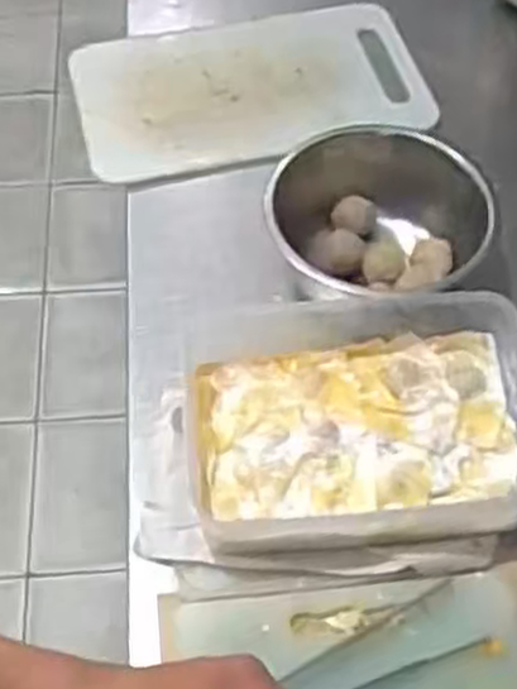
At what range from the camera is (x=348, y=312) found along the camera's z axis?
674 mm

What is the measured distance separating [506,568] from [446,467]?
0.08 m

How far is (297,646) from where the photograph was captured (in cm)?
58.5

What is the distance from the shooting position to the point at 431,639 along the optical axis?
22.75 inches

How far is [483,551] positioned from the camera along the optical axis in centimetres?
61.7

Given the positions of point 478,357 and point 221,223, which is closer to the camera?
point 478,357

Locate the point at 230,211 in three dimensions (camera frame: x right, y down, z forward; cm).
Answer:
(-2.4, -11.2, 80.5)

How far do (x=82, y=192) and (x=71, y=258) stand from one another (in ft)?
0.50

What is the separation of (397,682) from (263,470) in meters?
0.16

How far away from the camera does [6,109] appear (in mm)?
2156

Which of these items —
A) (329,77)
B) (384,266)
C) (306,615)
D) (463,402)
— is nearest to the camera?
(306,615)

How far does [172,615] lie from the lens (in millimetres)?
595

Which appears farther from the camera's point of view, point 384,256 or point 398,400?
point 384,256

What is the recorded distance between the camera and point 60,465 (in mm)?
1648

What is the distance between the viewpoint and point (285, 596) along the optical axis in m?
0.60

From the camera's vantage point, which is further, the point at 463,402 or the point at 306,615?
the point at 463,402

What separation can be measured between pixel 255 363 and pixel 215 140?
0.31m

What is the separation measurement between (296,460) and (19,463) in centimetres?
114.3

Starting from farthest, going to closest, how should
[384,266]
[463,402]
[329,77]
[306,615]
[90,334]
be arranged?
1. [90,334]
2. [329,77]
3. [384,266]
4. [463,402]
5. [306,615]

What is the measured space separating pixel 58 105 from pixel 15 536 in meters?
0.97

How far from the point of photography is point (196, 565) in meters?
0.62

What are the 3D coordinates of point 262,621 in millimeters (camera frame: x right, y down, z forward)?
(2, 181, 593)

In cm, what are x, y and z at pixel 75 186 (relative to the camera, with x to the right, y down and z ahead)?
(-38.7, -33.1, 199.9)
